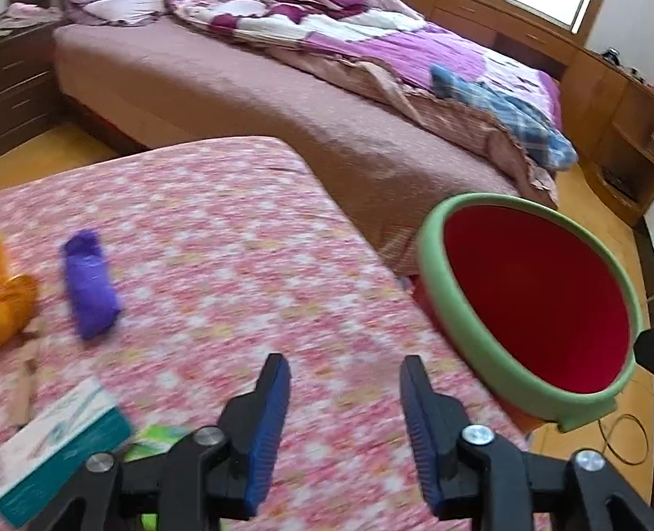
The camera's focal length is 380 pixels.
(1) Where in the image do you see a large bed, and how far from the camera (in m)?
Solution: (293, 107), 0.758 m
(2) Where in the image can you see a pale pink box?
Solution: No pale pink box in this image
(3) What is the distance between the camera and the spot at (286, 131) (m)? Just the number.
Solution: 0.761
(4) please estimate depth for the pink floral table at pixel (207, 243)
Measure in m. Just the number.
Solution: 0.282
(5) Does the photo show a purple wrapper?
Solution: Yes
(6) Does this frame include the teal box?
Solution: Yes
